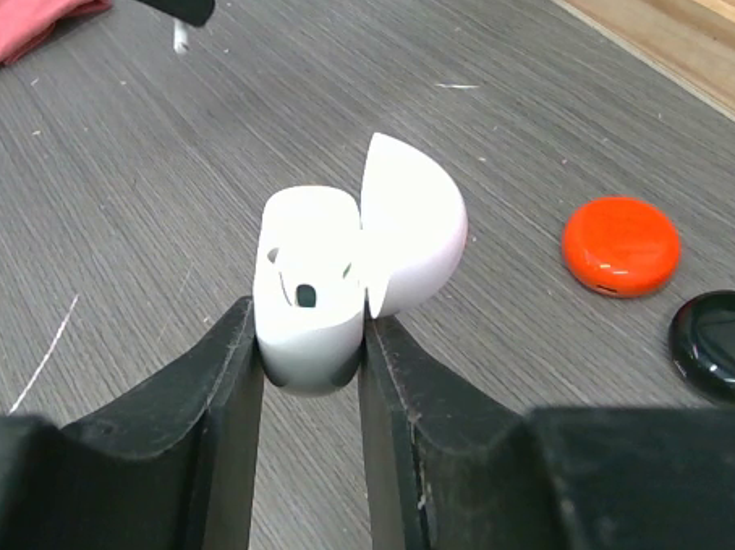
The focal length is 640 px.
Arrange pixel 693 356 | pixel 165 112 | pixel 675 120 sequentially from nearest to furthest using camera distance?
1. pixel 693 356
2. pixel 675 120
3. pixel 165 112

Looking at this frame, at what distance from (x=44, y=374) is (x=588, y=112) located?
316mm

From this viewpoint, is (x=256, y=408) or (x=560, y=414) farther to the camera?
(x=256, y=408)

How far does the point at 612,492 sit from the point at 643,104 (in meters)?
0.37

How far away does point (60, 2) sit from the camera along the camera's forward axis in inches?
17.17

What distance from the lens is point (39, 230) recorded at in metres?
0.34

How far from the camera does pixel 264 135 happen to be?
14.58 inches

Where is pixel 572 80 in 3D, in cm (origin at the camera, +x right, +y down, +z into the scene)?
(11.9, -11.4, 37.4)

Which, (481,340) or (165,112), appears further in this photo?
(165,112)

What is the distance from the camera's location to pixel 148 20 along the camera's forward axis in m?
0.45

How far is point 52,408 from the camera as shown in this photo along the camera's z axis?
28.5 centimetres

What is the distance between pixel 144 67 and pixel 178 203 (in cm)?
13.3

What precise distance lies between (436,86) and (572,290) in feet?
0.51

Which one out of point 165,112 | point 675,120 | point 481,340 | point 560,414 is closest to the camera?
point 560,414

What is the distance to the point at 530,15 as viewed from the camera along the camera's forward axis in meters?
0.41

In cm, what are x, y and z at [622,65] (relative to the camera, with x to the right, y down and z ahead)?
(14.9, -12.3, 37.6)

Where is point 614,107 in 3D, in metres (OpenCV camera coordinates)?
(0.137, -0.094, 0.359)

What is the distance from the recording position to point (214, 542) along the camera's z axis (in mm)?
83

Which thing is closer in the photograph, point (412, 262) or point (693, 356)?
point (412, 262)

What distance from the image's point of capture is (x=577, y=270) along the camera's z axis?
0.29m

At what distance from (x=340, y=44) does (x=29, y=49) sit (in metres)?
0.23

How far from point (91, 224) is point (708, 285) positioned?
0.31m

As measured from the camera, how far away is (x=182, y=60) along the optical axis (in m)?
0.42
